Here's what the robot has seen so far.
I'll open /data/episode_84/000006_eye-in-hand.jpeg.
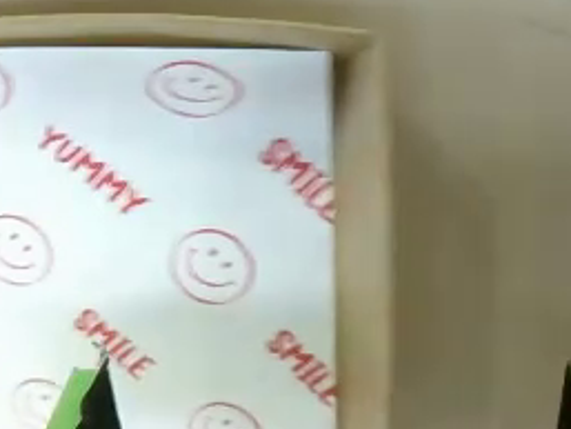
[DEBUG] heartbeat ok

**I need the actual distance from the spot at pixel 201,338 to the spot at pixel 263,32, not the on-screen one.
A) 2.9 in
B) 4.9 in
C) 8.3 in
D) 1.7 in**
A

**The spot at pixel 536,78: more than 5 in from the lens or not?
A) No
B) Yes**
B

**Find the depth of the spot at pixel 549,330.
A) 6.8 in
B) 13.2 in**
A

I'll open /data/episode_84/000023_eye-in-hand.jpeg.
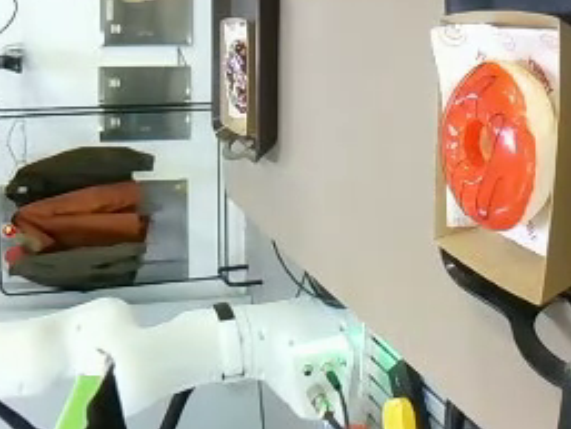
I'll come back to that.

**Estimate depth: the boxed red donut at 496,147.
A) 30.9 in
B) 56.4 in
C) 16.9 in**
C

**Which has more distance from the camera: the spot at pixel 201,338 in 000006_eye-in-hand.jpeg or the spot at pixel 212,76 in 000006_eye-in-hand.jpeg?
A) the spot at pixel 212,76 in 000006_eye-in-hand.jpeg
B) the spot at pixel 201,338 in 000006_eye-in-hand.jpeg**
B

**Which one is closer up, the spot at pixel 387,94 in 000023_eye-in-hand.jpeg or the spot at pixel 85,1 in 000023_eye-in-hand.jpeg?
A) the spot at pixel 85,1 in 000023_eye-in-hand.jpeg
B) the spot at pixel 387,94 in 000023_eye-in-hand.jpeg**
B

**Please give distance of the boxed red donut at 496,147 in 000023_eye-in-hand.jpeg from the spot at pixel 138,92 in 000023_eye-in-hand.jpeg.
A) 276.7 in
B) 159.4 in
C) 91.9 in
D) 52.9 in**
B

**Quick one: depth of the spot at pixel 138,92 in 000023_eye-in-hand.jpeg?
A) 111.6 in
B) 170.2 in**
B

